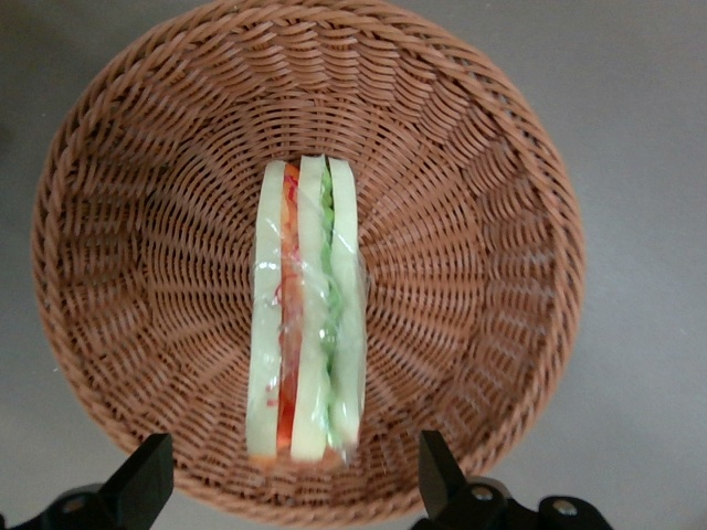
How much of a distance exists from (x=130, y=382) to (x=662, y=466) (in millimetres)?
364

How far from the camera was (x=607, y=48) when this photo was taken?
24.3 centimetres

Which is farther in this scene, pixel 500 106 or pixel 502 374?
pixel 502 374

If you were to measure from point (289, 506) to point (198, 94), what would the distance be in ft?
0.803

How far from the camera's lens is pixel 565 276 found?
21.1 cm

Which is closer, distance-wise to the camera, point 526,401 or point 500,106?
point 500,106

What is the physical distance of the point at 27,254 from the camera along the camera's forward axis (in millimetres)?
288

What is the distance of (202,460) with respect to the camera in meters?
0.265

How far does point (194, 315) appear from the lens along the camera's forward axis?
0.898ft

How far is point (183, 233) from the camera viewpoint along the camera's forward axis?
0.857 ft

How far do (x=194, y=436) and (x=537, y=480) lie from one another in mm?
242

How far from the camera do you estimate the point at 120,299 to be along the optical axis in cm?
26.4

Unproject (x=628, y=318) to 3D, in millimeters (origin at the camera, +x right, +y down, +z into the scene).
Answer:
(177, 31, 278)

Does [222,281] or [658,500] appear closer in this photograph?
[222,281]

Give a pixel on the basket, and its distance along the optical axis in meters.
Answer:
[486, 221], 0.251 meters

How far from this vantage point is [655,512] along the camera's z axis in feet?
1.019

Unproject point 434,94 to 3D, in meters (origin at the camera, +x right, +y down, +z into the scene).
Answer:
(0.039, -0.088, 0.214)

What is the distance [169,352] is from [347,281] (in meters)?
0.157

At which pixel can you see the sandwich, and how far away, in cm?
(306,310), 18.3 cm
